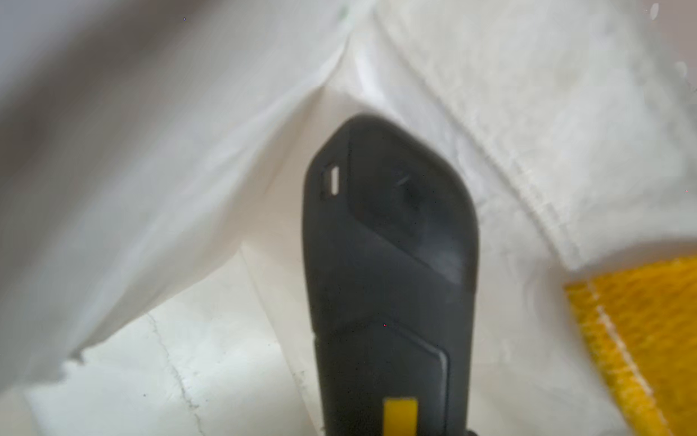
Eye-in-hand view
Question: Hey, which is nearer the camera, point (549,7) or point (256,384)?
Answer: Point (549,7).

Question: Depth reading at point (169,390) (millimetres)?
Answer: 216 millimeters.

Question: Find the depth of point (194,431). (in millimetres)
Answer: 214 millimeters.

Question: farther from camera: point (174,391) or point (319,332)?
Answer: Point (174,391).

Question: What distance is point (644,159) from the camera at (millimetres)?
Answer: 62 millimeters.

